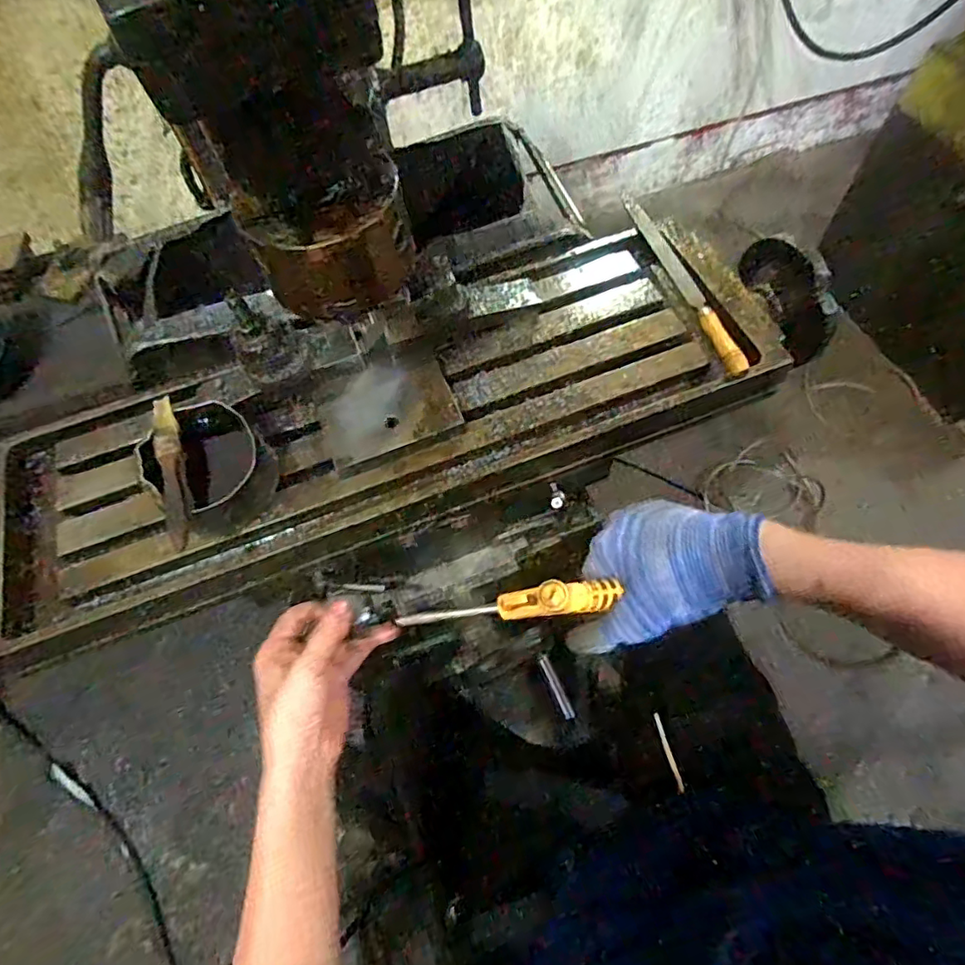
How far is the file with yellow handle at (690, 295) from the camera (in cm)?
61.9
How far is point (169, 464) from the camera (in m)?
0.486
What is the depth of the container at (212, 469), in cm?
53.8
